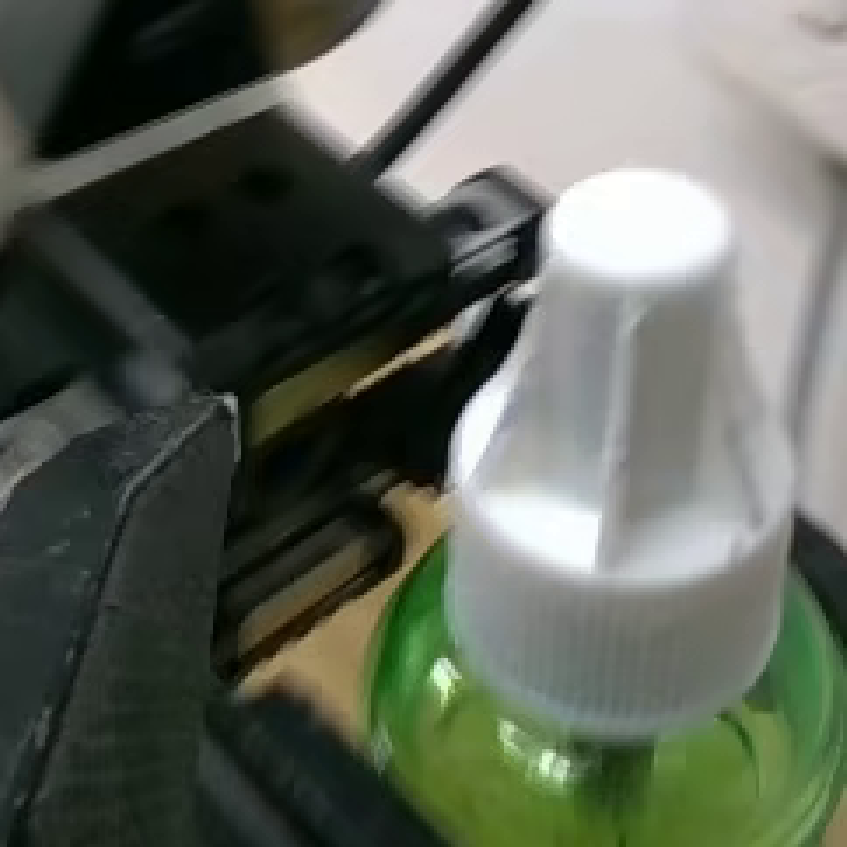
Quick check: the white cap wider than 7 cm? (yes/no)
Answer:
No
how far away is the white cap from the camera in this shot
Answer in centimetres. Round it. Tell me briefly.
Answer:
Estimated at 11 cm.
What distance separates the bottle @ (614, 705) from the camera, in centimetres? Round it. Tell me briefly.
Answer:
Looks like 12 cm.
